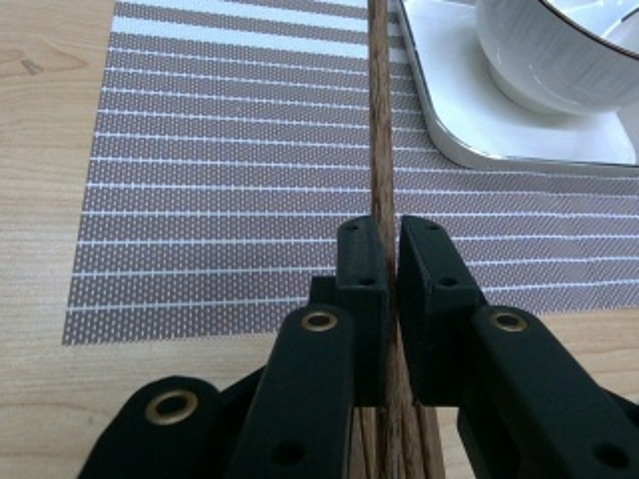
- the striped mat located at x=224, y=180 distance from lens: 188 millimeters.
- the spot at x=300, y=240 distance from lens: 182 millimeters.
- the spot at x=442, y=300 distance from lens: 76 millimeters.
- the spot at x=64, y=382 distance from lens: 144 millimeters.
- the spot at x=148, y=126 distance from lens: 194 millimeters.
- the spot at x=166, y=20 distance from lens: 226 millimeters.
